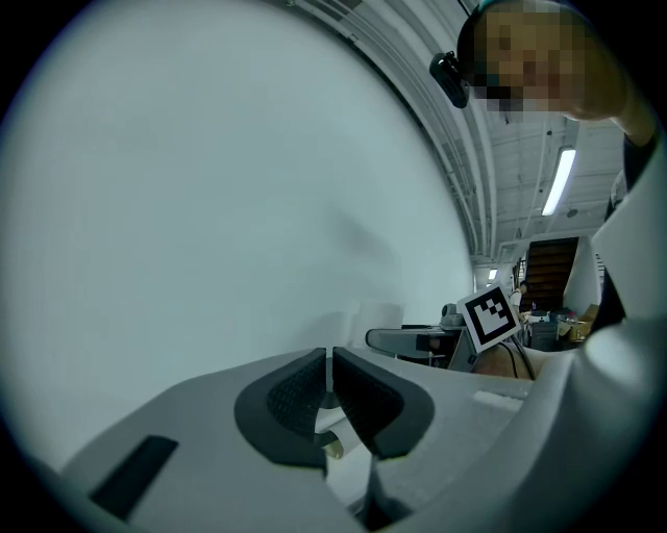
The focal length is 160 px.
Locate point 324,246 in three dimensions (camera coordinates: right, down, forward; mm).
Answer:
(-15, -32, 254)

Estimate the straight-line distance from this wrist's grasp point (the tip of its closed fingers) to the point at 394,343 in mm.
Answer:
97

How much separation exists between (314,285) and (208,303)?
141mm

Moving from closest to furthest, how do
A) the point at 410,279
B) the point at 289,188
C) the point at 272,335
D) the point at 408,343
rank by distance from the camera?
1. the point at 408,343
2. the point at 272,335
3. the point at 289,188
4. the point at 410,279

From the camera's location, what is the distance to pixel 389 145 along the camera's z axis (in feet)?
1.621

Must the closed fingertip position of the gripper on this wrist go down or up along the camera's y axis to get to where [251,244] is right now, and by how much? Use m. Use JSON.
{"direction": "up", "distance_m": 0.080}

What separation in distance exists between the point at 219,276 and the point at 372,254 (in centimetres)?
28.7

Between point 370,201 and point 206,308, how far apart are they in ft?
1.220

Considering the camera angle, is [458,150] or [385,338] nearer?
[385,338]

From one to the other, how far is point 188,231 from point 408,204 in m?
0.604

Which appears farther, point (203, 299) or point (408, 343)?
point (408, 343)

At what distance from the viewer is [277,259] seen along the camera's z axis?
0.200 m

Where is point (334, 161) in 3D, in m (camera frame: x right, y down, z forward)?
(0.001, -0.212, 0.286)

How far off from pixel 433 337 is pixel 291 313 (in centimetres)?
18.1

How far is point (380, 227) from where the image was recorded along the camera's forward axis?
375mm

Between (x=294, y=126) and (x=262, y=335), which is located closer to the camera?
(x=262, y=335)

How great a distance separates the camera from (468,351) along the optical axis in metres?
0.129

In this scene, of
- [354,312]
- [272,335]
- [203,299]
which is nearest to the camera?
[203,299]

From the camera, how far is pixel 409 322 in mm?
450

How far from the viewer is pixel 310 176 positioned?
0.802 ft

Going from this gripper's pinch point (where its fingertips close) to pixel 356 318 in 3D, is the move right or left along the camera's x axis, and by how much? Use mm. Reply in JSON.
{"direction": "right", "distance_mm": 37}

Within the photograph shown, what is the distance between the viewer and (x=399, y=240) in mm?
438

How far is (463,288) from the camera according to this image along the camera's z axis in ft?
5.164

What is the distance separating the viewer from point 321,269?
0.247m

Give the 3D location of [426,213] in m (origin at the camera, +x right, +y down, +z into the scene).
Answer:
(0.452, -0.253, 0.680)

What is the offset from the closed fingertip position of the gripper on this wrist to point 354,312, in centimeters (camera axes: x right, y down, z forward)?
(3.2, 3.6, 18.0)

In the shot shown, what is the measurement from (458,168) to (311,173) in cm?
193.0
